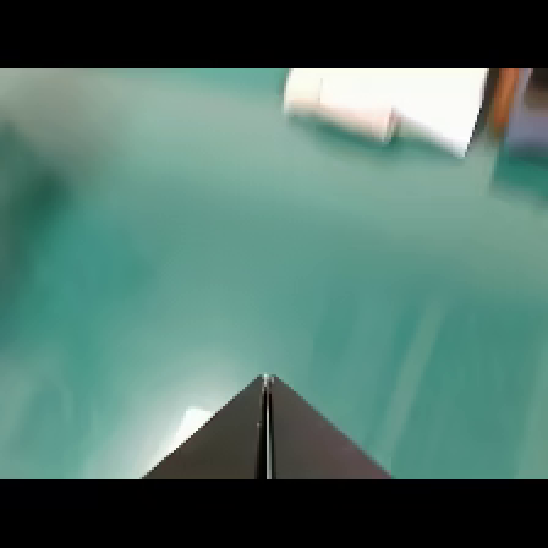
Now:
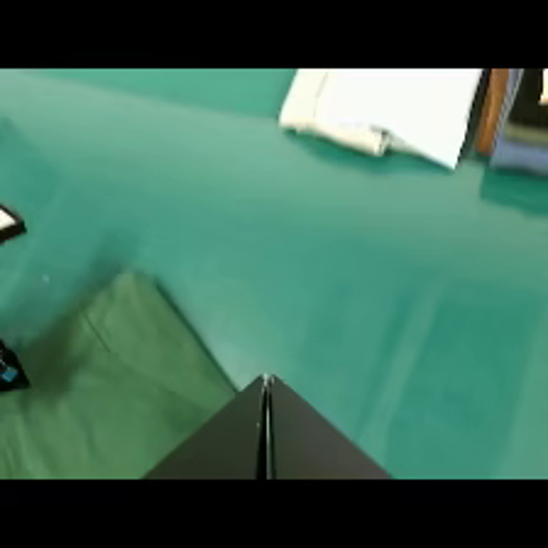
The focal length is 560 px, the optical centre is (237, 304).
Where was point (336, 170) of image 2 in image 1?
[341, 158]
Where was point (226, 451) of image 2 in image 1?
on the gripper
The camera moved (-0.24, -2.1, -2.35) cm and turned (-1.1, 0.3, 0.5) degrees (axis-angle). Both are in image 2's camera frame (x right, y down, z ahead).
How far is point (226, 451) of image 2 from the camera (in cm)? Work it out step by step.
In image 1: it moves with the camera, so can't triangulate
Depth ≈ 11.6 cm
